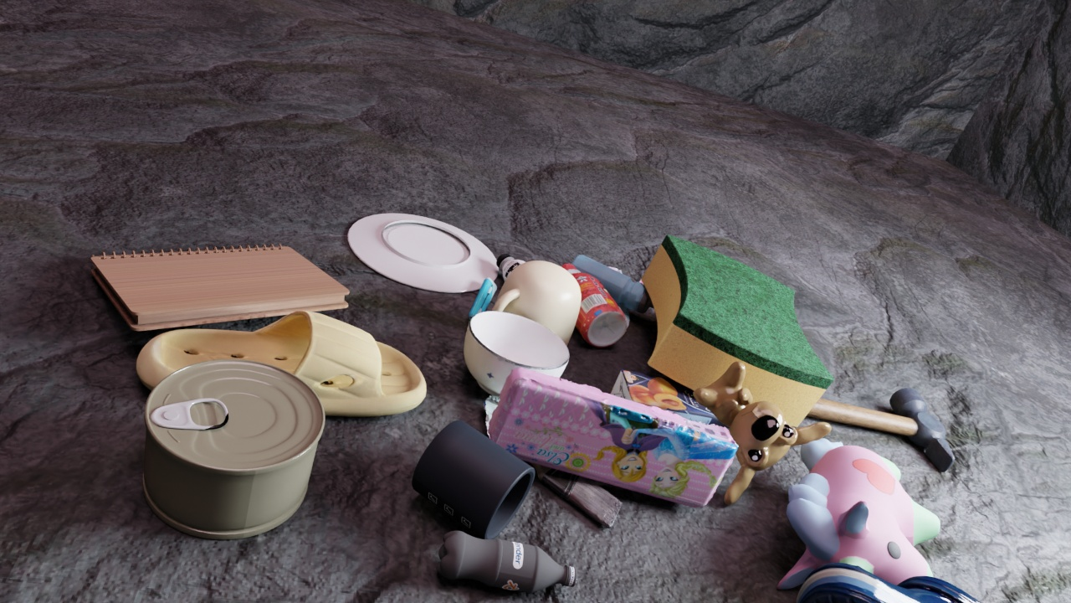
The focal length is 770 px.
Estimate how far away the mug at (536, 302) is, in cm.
90.4
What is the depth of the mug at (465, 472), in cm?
66.4
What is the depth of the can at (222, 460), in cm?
59.8
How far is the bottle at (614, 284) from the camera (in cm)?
106.7
